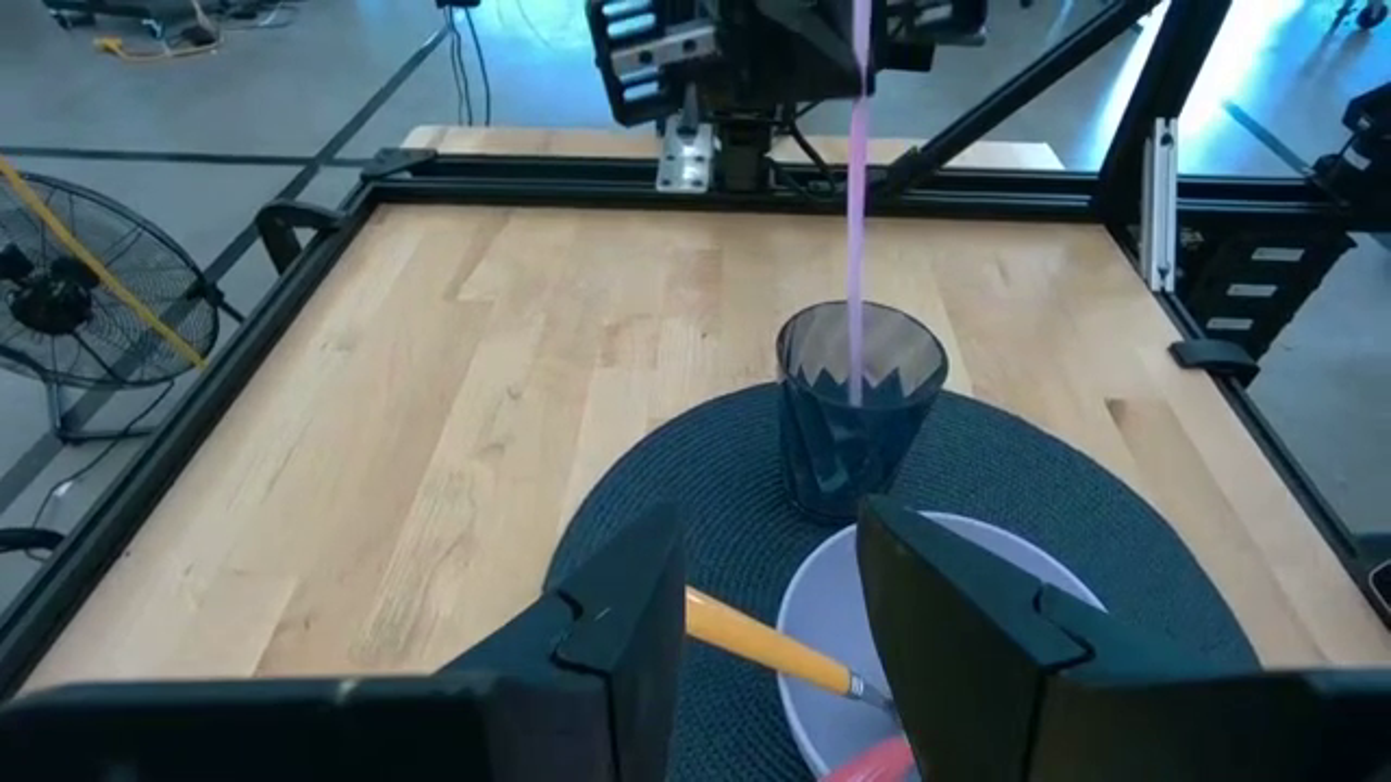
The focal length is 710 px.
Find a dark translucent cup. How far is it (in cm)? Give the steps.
Position in the image: (848, 442)
Opposite edges: (779, 412), (926, 412)
Size in the image = 926 − 779 = 147 px
Actual size ≈ 7.5 cm
Depth = focal length × actual size ÷ size in the image = 710 × 7.5 ÷ 147 = 36.2 cm
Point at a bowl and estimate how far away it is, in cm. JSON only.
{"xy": [837, 726], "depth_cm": 30.3}
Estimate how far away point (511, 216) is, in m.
0.69
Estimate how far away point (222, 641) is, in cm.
37.1
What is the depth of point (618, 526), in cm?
42.4
